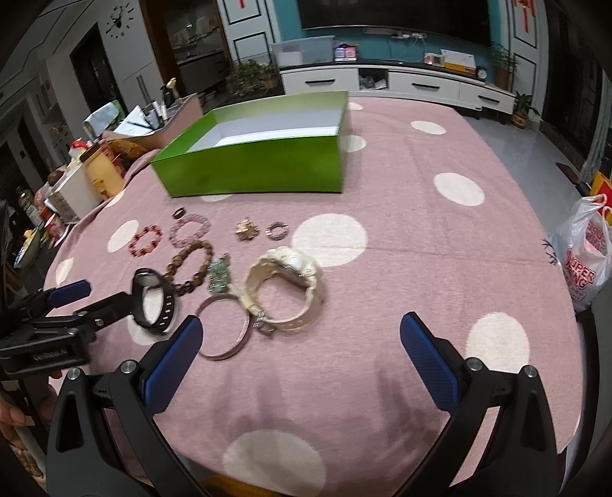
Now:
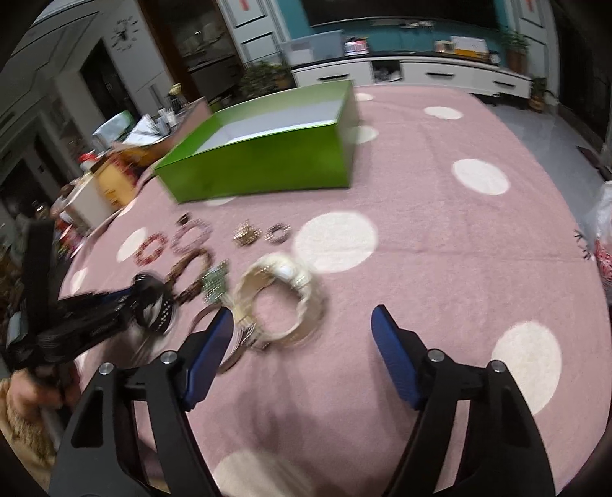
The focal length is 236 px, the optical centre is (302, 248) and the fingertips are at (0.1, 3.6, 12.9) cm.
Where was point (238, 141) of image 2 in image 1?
[238, 143]
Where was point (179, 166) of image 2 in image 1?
[175, 161]
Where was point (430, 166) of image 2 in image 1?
[414, 177]
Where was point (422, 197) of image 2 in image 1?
[408, 204]
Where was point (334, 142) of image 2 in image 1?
[332, 151]
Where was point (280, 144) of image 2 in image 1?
[279, 149]
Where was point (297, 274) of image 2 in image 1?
[305, 265]
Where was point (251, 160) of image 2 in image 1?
[249, 161]
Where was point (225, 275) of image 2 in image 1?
[228, 267]
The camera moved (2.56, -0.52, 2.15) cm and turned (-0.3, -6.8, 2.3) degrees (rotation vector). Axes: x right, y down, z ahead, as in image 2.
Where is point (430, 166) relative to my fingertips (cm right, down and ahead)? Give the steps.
In image 1: (414, 177)
Lens distortion: too large to triangulate
Depth: about 23.1 cm
Right of the camera: about 14.7 cm
Down from the camera: about -9.5 cm
Offset = (right, down, depth) - fingertips = (14.7, -9.5, 23.1) - (0.1, 3.6, 12.9) = (14.6, -13.1, 10.2) cm
Between the fingers? no
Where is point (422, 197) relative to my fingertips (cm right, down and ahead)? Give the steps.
In image 1: (408, 204)
Lens distortion: too large to triangulate
Depth: about 20.4 cm
Right of the camera: about 11.7 cm
Down from the camera: about -4.9 cm
Offset = (right, down, depth) - fingertips = (11.7, -4.9, 20.4) - (0.1, 3.6, 12.9) = (11.6, -8.5, 7.5) cm
Between the fingers? no
